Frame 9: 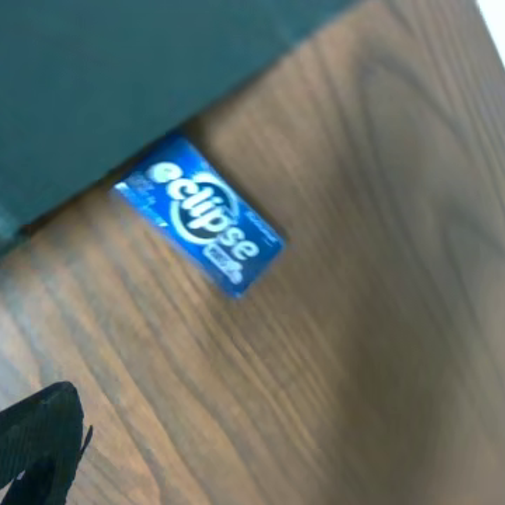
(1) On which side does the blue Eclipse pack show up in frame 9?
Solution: Left.
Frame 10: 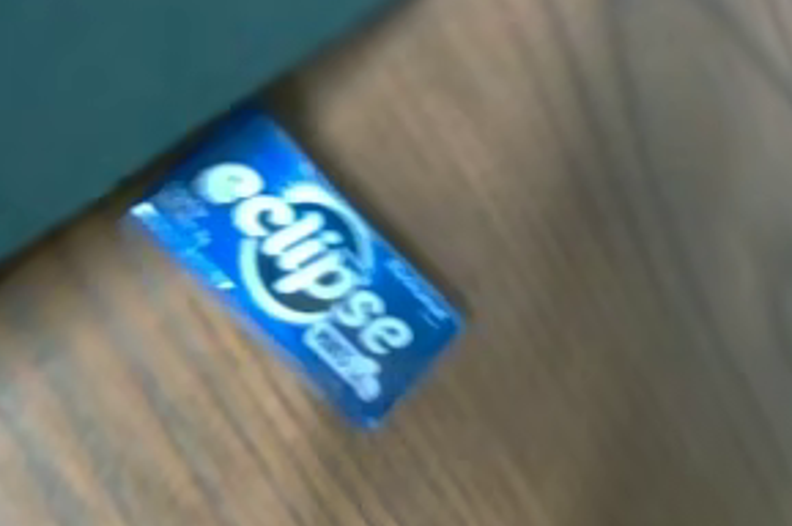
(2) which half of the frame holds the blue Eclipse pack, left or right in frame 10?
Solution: Left.
